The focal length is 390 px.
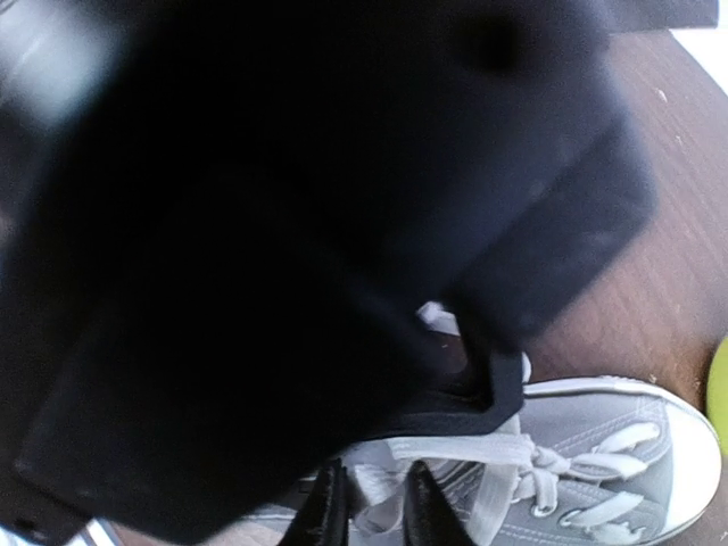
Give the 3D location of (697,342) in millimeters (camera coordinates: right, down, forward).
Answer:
(222, 49, 193)

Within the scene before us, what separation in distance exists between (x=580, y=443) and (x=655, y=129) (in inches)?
10.69

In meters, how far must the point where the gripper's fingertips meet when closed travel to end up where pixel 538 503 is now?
0.062

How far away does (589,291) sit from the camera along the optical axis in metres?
0.195

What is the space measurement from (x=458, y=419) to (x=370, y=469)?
0.026 m

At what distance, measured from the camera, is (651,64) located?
0.283 metres

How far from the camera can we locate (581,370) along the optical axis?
0.181 m

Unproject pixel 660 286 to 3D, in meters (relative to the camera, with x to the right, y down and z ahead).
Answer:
(0.189, 0.010, 0.202)

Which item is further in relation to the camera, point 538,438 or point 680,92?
point 680,92

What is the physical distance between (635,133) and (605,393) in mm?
214

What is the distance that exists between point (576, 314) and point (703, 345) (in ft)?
0.390

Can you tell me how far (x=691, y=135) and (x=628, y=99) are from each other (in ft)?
0.261

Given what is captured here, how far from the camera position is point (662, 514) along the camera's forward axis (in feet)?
0.366

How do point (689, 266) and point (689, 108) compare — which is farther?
point (689, 108)

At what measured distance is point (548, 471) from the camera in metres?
0.110

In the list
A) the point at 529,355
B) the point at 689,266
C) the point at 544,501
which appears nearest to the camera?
the point at 544,501

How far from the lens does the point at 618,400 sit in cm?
14.7

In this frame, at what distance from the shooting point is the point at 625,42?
28.8cm

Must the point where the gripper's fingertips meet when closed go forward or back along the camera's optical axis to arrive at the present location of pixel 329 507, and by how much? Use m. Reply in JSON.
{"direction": "back", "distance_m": 0.023}

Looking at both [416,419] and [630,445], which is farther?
[630,445]

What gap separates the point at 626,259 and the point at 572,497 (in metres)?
0.158

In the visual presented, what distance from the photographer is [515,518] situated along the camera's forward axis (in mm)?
106

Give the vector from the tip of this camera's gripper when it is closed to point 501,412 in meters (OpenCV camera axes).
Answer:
(0.032, -0.018, -0.001)

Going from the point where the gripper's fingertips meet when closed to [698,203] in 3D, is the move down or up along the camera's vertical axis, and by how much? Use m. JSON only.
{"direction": "up", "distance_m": 0.109}

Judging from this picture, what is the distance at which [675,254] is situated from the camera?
21.1 centimetres

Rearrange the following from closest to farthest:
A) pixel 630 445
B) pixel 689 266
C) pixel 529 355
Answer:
pixel 630 445, pixel 529 355, pixel 689 266

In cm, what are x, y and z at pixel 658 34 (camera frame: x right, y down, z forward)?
(34.4, -28.1, 30.9)
